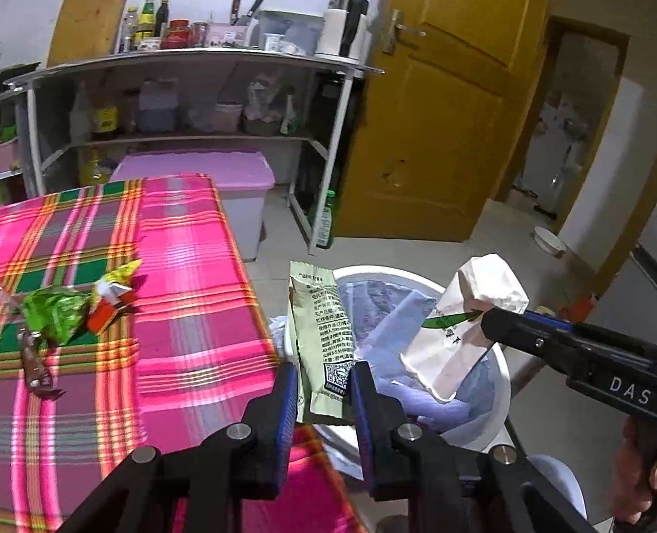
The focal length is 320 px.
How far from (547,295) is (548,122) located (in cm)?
203.5

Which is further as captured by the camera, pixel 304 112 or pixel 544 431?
pixel 304 112

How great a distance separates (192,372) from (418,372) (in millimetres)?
154

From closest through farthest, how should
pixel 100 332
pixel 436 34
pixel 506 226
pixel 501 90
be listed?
pixel 100 332 → pixel 436 34 → pixel 501 90 → pixel 506 226

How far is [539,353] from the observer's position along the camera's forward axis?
0.134m

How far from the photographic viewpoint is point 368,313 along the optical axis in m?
0.407

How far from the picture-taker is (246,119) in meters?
1.106

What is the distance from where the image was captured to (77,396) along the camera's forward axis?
149mm

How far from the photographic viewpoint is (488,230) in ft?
6.244

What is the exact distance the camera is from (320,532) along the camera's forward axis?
0.412ft

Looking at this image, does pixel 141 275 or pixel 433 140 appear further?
pixel 433 140

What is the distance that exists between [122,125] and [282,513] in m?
1.316

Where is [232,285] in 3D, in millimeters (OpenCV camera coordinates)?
(-85, 17, 271)

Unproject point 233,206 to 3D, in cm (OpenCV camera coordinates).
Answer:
(-29.2, -18.8, 93.6)

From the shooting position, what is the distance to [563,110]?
2242 millimetres

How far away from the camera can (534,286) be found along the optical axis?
1.465 meters

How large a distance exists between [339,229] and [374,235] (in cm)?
17.7

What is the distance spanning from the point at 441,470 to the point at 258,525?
126 millimetres

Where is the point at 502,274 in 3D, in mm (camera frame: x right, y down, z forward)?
(108, 3, 176)

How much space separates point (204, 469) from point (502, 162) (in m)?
1.711

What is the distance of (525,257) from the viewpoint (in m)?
1.744

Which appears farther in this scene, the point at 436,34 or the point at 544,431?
the point at 436,34

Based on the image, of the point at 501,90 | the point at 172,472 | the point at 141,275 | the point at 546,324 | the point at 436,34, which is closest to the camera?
the point at 172,472
